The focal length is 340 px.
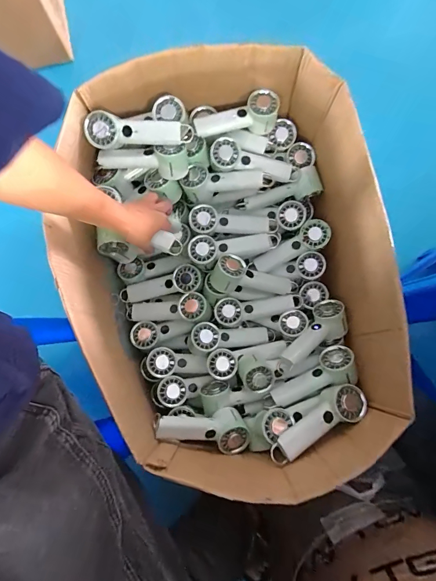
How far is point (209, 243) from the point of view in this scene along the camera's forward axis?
2.395 ft

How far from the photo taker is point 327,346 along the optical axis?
2.322 ft

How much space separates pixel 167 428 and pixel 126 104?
62.8cm

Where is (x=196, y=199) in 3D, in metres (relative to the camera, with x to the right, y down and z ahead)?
(-0.047, -0.196, 0.739)

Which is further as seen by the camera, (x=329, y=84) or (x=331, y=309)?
(x=331, y=309)

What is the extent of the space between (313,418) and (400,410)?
0.480 ft

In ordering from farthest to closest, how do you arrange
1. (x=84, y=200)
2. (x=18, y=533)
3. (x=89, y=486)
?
(x=84, y=200)
(x=89, y=486)
(x=18, y=533)

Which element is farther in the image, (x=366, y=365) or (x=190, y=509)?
(x=190, y=509)

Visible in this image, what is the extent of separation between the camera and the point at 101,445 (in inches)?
15.29

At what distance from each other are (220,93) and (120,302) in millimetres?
500

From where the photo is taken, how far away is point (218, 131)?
0.733 meters

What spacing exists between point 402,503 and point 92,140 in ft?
2.788

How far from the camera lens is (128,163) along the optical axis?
68.7cm

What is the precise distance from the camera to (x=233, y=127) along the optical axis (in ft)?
2.383

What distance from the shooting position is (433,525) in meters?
0.535

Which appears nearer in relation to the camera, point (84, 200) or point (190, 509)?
point (84, 200)

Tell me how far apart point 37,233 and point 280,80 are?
0.524 m

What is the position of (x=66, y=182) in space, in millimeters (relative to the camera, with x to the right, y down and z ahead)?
(-194, -138, 440)

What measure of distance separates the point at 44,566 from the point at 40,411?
13.1cm

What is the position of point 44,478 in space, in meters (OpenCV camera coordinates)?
(-0.156, 0.170, 0.308)

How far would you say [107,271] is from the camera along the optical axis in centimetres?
74.9

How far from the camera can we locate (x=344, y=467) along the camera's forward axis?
1.656 ft

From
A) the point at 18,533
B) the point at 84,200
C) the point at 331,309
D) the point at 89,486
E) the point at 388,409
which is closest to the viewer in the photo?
the point at 18,533
